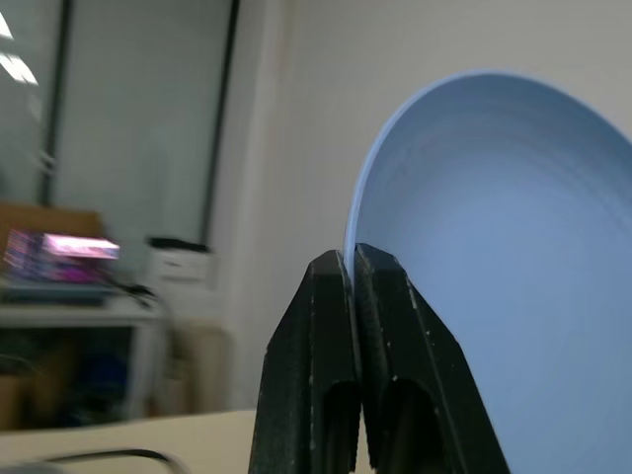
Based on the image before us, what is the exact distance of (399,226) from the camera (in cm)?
12.6

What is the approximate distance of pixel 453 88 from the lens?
0.430ft

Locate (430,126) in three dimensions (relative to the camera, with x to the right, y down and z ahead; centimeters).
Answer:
(4.1, -3.7, 13.2)

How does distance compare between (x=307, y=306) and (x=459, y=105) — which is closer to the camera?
(x=307, y=306)

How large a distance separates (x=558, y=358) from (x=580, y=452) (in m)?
0.030

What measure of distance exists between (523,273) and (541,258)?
1.3 centimetres

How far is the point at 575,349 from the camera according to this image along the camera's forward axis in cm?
14.2

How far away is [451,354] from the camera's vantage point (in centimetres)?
6.4

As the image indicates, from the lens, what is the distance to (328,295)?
0.072 m

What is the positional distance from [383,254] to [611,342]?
0.121m

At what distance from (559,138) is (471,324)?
89 mm

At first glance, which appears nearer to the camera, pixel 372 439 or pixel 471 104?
pixel 372 439

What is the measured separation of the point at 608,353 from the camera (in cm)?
14.4

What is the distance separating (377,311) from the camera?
6.9cm

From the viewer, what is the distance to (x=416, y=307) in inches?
2.75

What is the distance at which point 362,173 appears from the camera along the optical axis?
0.339 ft

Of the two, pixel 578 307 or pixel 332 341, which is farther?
pixel 578 307

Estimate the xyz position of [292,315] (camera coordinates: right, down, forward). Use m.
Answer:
(-0.003, 0.014, 0.071)

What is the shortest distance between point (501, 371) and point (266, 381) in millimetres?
99

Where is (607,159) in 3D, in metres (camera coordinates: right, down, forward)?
(0.123, -0.032, 0.160)

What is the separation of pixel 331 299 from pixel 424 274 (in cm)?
6.5
